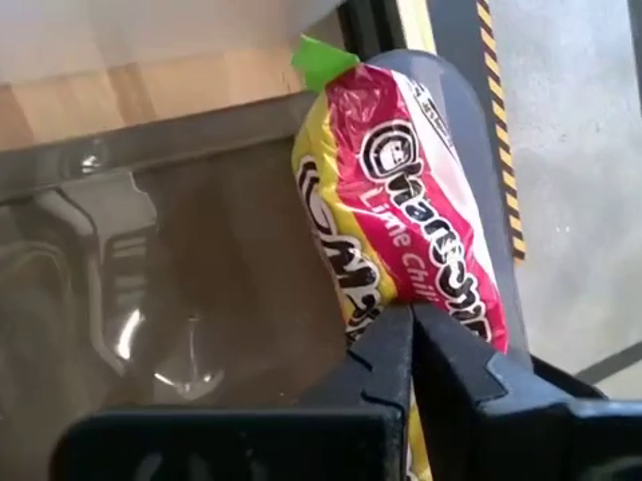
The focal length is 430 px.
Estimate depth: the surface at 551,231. 124.0 centimeters
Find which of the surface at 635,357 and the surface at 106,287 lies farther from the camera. the surface at 635,357
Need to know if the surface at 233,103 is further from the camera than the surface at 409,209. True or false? true
